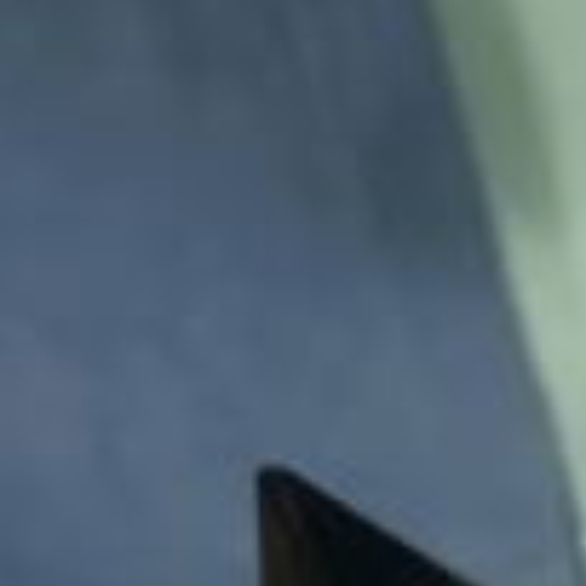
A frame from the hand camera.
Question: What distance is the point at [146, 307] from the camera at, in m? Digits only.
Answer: 0.232

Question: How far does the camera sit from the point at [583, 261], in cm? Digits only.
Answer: 19.5

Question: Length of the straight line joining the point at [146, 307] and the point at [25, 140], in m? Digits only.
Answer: 0.037

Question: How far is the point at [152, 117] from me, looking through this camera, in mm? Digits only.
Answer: 216

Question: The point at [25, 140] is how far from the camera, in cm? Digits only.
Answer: 22.9

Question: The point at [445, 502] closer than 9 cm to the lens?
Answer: No.

